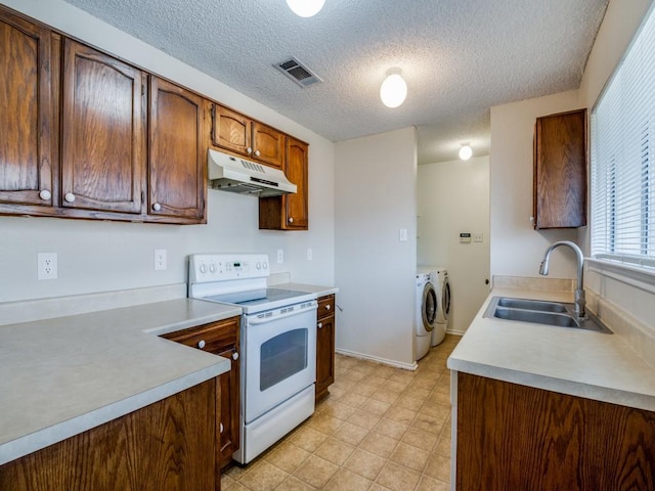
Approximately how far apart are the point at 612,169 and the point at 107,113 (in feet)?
8.39

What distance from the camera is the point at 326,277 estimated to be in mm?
3459

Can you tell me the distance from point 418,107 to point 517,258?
4.97 ft

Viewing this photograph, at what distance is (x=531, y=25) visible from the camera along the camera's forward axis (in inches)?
64.9

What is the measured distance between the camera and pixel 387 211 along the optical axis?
10.6 ft

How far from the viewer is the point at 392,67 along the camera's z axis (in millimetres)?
2055

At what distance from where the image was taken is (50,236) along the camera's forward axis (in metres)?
1.48

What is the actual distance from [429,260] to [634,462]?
3.76 m

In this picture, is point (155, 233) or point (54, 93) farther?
point (155, 233)

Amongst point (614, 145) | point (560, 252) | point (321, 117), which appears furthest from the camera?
point (321, 117)

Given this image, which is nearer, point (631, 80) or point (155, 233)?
point (631, 80)

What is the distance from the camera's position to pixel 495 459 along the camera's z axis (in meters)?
0.95

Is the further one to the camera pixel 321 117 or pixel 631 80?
pixel 321 117

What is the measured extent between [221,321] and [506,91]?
8.58ft

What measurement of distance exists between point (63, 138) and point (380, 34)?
1.65 meters

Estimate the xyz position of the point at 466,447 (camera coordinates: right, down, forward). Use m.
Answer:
(0.45, 0.65, 0.99)

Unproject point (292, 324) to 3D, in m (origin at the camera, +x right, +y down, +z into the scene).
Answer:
(-0.23, 0.52, 2.03)

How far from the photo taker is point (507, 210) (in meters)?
2.58

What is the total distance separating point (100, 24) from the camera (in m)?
1.64

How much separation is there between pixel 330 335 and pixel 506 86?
7.67ft

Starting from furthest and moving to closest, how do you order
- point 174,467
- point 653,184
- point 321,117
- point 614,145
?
point 321,117, point 614,145, point 653,184, point 174,467

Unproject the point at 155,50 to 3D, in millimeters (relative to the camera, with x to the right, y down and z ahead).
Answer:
(-1053, -1191, 1885)

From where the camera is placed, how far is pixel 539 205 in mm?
2098
